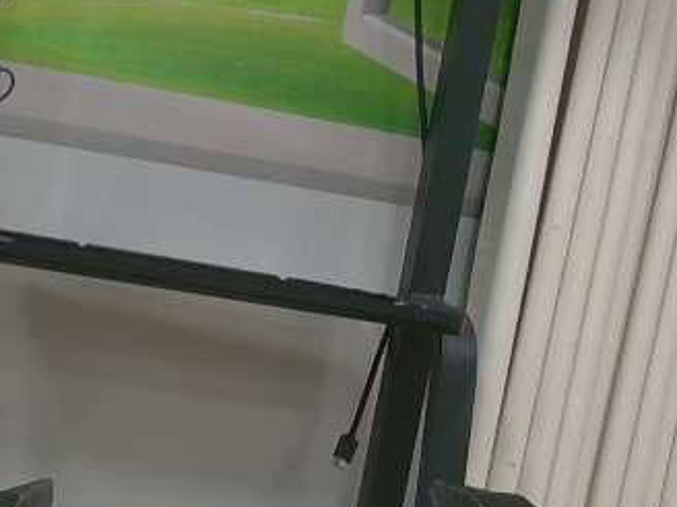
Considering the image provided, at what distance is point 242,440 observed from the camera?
39.51 inches

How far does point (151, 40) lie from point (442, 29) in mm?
357

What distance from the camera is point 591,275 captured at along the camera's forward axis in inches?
37.50

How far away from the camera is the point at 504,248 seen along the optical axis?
935mm

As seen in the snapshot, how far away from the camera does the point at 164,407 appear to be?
0.974m

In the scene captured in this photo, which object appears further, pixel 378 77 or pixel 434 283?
pixel 378 77

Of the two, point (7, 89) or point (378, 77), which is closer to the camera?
point (7, 89)

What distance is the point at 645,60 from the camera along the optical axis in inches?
37.86

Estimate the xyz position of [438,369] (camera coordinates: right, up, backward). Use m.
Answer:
(0.092, -0.111, -0.784)

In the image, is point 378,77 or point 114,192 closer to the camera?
point 114,192

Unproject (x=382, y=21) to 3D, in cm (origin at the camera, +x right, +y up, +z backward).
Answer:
(5.0, 28.1, -102.6)

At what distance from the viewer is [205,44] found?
96.6 cm

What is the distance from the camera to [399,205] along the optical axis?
1045 millimetres

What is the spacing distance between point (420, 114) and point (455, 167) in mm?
90

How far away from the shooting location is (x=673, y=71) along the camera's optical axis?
38.32 inches

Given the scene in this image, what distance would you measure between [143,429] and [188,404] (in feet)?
0.210

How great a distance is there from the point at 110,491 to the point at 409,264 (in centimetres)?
45.8

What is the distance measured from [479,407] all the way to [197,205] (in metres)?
0.403

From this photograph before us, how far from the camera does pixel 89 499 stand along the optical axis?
0.953 m

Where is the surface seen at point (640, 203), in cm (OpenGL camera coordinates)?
(33.0, 5.4, -96.9)

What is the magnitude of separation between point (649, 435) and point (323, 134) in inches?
20.35
